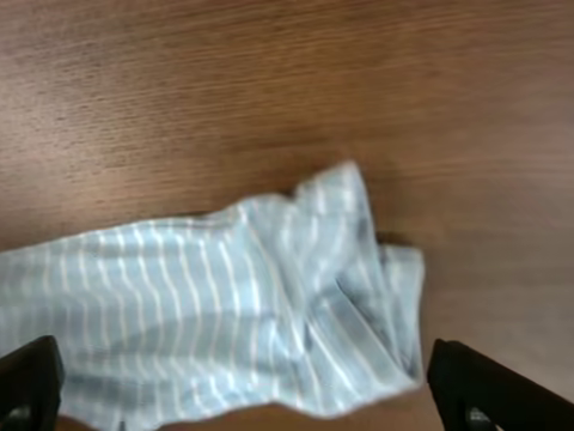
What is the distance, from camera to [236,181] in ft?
0.597

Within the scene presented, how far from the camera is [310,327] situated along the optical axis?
18.0cm

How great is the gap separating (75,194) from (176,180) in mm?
54

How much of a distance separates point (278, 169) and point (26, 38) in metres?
0.135

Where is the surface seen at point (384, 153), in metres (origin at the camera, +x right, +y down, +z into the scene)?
(0.043, -0.027, 0.177)

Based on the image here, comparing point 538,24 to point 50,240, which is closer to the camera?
point 538,24

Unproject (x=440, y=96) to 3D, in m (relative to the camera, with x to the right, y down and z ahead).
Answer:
(0.065, -0.051, 0.171)

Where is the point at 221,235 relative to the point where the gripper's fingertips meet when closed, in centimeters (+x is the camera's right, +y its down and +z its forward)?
(-2.2, -2.5, 8.4)

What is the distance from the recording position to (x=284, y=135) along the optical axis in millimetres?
177

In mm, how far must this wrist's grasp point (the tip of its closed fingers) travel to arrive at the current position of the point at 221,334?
105

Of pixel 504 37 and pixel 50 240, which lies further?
pixel 50 240

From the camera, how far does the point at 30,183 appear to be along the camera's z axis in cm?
18.7

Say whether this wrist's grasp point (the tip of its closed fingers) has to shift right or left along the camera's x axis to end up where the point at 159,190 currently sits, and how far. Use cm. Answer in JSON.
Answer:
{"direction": "left", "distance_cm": 5.4}

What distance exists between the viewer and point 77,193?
0.613 feet

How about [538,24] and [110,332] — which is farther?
[110,332]

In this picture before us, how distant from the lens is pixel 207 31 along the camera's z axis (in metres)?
0.170

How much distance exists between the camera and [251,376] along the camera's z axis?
193 mm

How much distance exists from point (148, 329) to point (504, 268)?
176mm

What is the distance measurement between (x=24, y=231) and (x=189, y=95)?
11.4 centimetres

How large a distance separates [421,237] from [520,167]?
51 millimetres

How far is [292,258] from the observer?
174mm

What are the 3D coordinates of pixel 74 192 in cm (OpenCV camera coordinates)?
(-10.7, -1.2, 18.7)

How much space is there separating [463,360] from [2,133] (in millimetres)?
217

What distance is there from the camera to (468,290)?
18.7cm

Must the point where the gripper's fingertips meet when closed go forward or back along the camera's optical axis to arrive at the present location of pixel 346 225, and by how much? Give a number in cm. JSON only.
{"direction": "forward", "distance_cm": 7.1}
